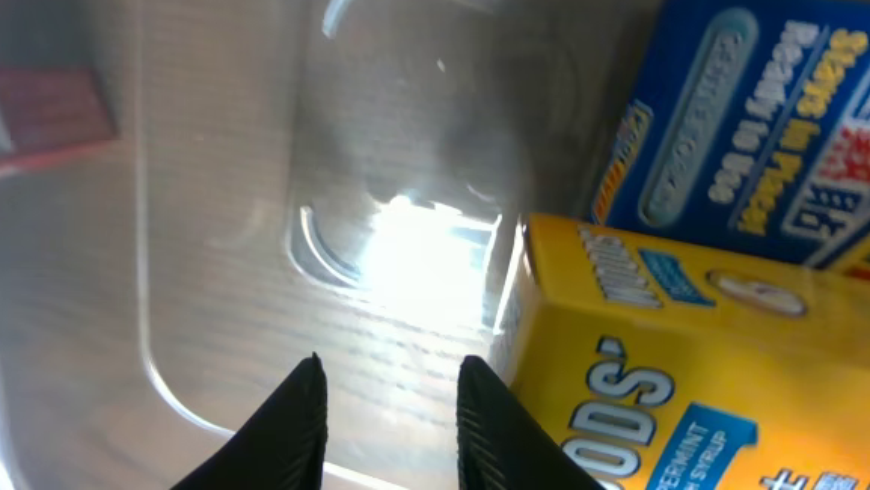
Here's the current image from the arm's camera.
Q: State the lateral offset of the blue Kool box near (744, 172) with respect to the gripper tips.
A: Right 2.9 inches
Q: In the wrist camera image, what side-to-side and up-down translation aligns the tool tip with the yellow box near (686, 353)?
A: Right 1.8 inches; up 0.8 inches
Q: Distance the end effector must still advance to draw level with the blue Kool box near (744, 172)?
A: 0.9 inches
Q: Up-down offset from the TCP line to the blue Kool box near (744, 172), per the wrist camera?
A: Up 1.5 inches
